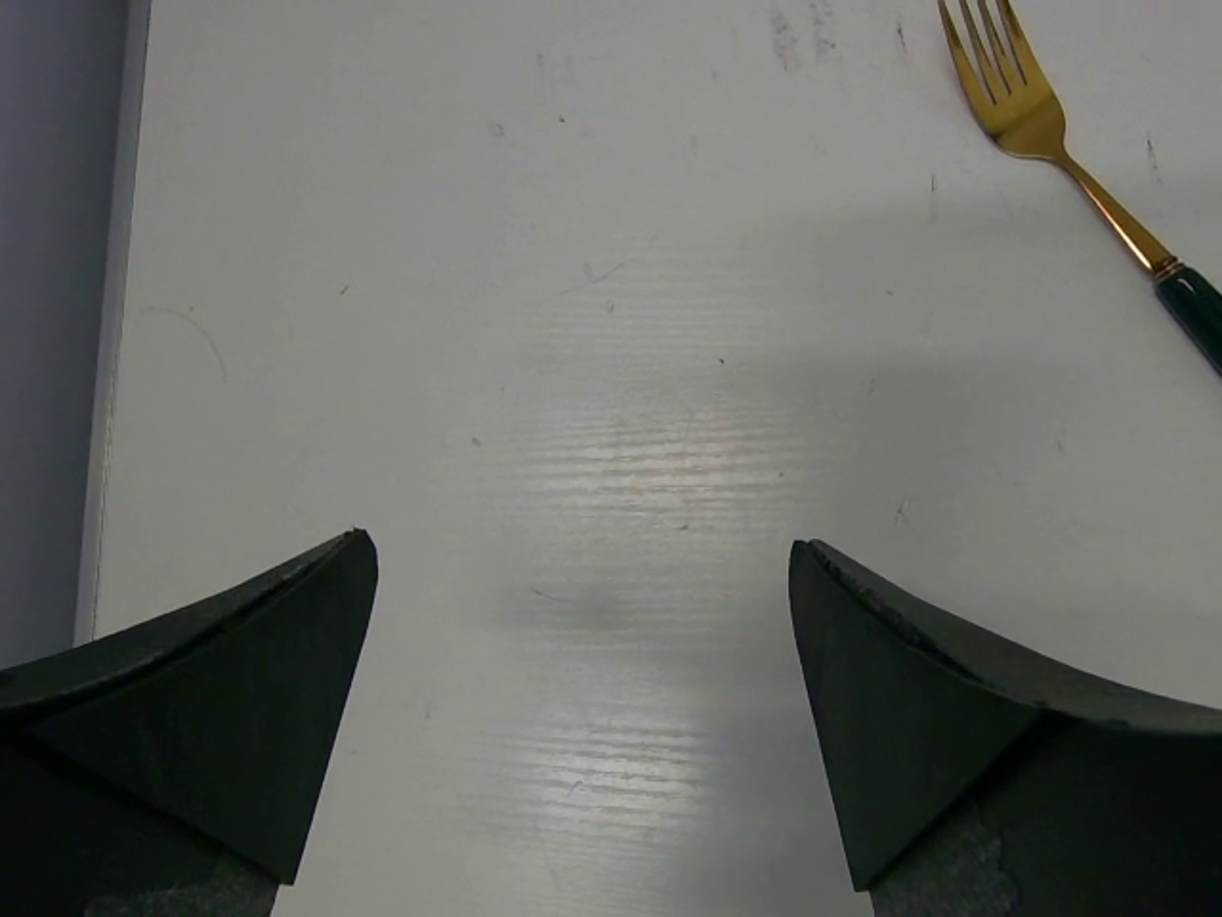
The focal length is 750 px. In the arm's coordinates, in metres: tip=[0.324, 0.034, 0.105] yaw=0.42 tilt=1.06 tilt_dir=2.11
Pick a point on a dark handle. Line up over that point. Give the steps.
Dark handle: at (1190, 297)
Going straight down, the gripper lands at: (651, 566)
Error right in the picture ≈ 0.160 m
Error up in the picture ≈ 0.078 m
Picture right, in the arm's axes = (cos(yaw), sin(yaw)) = (cos(0.42), sin(0.42)) = (0.913, 0.408)
Picture up, in the arm's axes = (-sin(yaw), cos(yaw)) = (-0.408, 0.913)
Move = error right × picture right + error up × picture up = 0.160 × (0.913, 0.408) + 0.078 × (-0.408, 0.913) = (0.114, 0.136) m
New position = tip + move = (0.324, 0.034) + (0.114, 0.136) = (0.438, 0.170) m
Distance to move = √(0.114² + 0.136²) = 0.177 m
Lined up before moving (within 0.02 m)? 0.177 ≥ 0.02, so no
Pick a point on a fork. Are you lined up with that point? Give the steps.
Fork: at (1012, 100)
Going straight down, the gripper lands at: (651, 566)
Error right in the picture ≈ 0.117 m
Error up in the picture ≈ 0.146 m
Picture right, in the arm's axes = (cos(yaw), sin(yaw)) = (cos(0.42), sin(0.42)) = (0.913, 0.408)
Picture up, in the arm's axes = (-sin(yaw), cos(yaw)) = (-0.408, 0.913)
Move = error right × picture right + error up × picture up = 0.117 × (0.913, 0.408) + 0.146 × (-0.408, 0.913) = (0.047, 0.181) m
New position = tip + move = (0.324, 0.034) + (0.047, 0.181) = (0.371, 0.215) m
Distance to move = √(0.047² + 0.181²) = 0.187 m
Lined up (within 0.02 m)? 0.187 ≥ 0.02, so no
